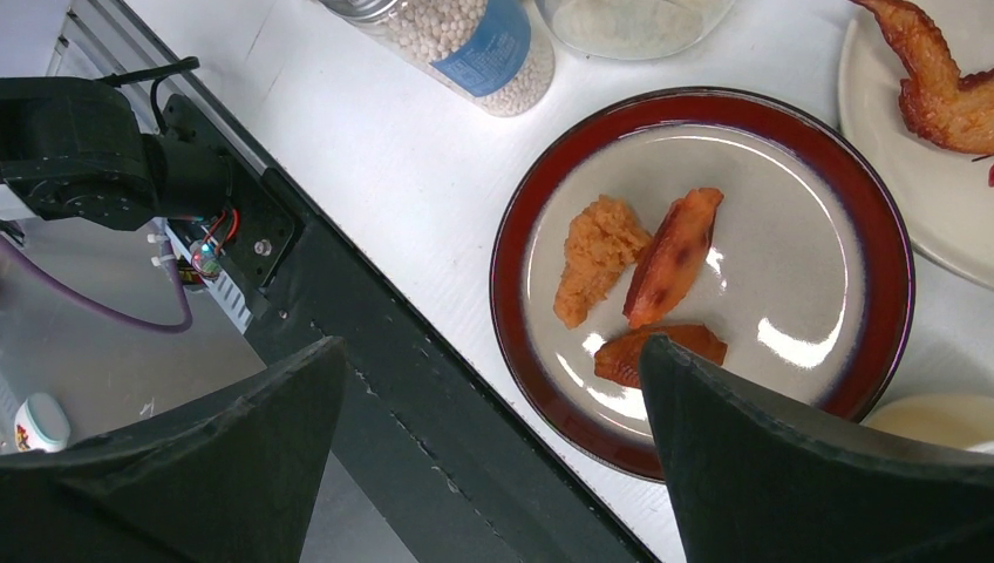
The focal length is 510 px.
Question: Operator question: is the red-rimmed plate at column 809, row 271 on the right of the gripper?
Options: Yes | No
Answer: Yes

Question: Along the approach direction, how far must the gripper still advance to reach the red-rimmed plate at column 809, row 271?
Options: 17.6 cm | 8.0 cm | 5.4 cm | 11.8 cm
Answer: 8.0 cm

